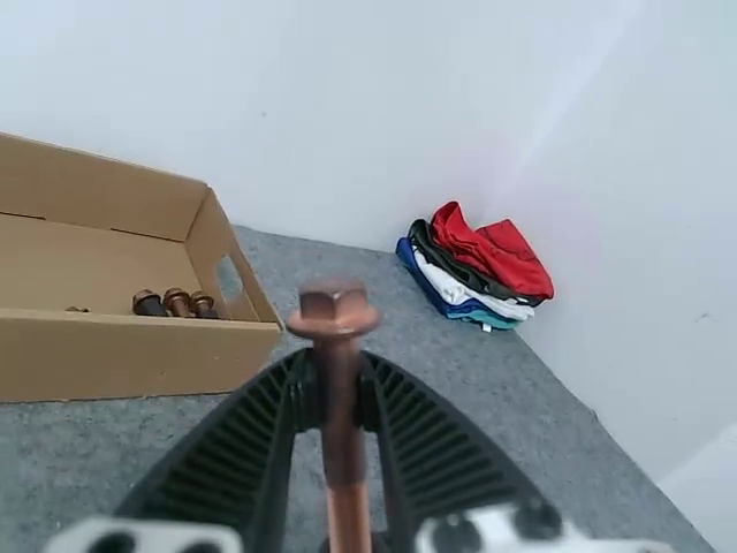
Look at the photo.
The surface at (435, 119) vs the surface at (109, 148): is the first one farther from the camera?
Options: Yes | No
Yes

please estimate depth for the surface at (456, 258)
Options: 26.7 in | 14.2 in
26.7 in

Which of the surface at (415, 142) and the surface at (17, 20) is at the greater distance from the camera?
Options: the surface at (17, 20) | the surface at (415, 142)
the surface at (415, 142)

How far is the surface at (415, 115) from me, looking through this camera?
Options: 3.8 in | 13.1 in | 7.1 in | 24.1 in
24.1 in

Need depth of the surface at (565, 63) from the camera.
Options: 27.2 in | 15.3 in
27.2 in

